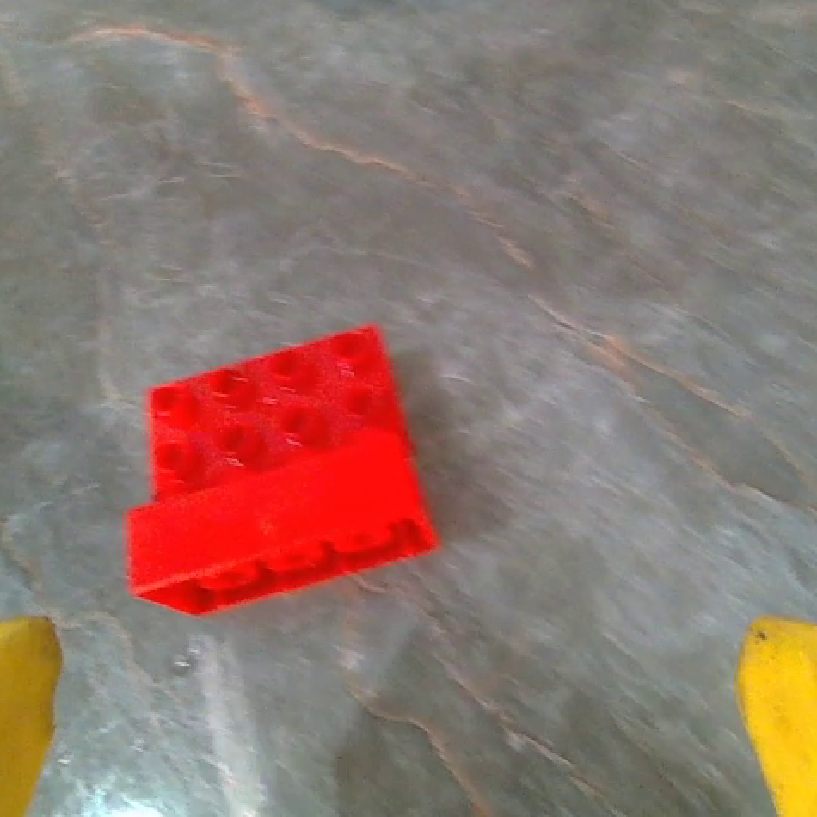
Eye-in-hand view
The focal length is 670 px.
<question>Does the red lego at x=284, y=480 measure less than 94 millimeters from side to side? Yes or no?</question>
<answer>yes</answer>
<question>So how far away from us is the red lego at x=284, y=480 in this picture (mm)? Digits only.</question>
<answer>145</answer>
